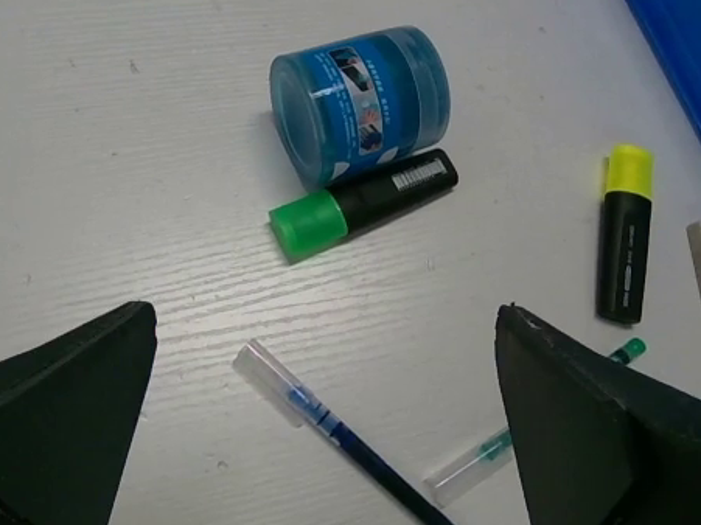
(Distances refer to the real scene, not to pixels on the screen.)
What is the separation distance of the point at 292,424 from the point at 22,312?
0.438 feet

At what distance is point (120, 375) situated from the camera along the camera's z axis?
0.421 ft

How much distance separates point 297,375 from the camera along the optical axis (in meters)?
0.292

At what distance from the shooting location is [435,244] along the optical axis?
12.91 inches

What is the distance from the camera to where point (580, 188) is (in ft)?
1.179

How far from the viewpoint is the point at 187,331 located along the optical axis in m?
0.287

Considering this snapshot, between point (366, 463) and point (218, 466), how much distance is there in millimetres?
66

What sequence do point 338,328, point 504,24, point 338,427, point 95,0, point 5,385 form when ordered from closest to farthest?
1. point 5,385
2. point 338,427
3. point 338,328
4. point 95,0
5. point 504,24

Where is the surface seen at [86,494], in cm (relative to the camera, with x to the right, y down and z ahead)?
(-4.9, 4.3, 11.3)

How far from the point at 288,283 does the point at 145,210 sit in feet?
0.261

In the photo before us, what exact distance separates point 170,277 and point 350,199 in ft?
0.316

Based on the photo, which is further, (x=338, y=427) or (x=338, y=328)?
(x=338, y=328)

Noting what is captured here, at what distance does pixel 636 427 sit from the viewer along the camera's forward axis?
0.079 m

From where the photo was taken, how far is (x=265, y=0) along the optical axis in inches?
13.96

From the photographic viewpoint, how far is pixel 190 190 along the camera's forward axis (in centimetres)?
30.9

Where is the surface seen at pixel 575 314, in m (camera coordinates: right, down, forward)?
(0.122, 0.028, 0.333)

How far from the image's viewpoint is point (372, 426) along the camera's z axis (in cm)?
29.2

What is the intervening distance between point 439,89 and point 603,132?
0.467ft

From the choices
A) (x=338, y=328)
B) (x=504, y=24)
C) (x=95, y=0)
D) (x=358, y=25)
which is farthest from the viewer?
(x=504, y=24)

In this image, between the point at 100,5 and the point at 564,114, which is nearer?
the point at 100,5

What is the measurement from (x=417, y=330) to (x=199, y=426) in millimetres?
115

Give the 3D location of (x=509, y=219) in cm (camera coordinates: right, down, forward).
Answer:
(8.9, -2.4, 34.2)

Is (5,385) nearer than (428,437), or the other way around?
(5,385)
